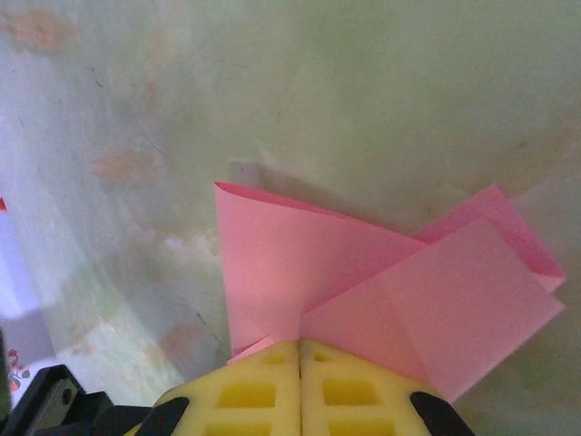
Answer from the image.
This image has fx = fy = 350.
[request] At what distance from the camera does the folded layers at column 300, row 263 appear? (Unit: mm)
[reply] ~88 millimeters
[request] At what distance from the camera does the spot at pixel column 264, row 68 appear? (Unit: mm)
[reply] ~84 millimeters
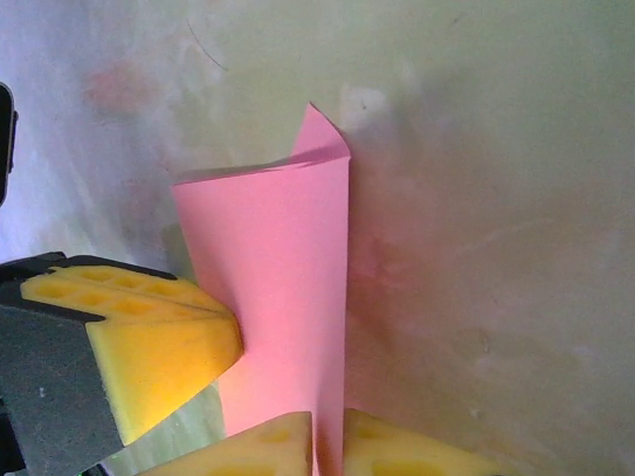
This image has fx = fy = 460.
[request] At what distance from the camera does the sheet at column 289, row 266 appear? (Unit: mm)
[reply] ~110 millimeters
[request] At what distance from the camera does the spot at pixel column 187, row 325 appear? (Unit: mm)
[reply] ~123 millimeters
